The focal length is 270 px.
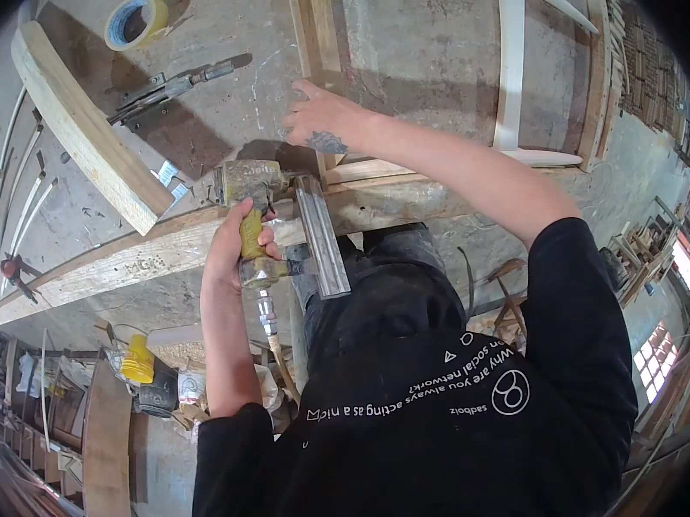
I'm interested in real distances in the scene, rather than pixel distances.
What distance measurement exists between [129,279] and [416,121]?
0.667m

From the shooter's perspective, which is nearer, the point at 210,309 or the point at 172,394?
the point at 210,309

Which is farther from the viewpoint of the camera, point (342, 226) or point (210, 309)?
point (342, 226)

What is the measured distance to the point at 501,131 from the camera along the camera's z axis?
41.6 centimetres

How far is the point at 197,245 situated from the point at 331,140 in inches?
12.17

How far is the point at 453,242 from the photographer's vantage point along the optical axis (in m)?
1.747

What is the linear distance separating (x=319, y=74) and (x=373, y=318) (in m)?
0.362

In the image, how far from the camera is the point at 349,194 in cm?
43.4

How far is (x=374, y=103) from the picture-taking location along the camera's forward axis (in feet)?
1.241

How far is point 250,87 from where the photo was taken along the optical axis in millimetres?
318

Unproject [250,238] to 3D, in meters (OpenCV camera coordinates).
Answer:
(-0.127, -0.028, 0.340)

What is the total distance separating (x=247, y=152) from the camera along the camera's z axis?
0.392m

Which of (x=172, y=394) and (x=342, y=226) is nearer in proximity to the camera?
(x=342, y=226)

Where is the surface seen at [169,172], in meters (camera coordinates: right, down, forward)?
(-0.302, -0.156, 0.367)

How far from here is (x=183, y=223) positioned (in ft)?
1.339

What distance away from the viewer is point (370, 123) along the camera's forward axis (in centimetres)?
27.0

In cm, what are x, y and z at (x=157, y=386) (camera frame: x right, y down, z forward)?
(-184.1, 125.3, 188.4)

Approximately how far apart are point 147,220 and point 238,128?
198 millimetres

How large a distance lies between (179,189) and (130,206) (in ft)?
0.424

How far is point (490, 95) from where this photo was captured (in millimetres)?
382

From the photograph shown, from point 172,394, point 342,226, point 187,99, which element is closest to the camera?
point 187,99

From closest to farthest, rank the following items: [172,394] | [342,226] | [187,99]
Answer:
[187,99] → [342,226] → [172,394]

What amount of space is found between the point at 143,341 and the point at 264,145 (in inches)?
93.19
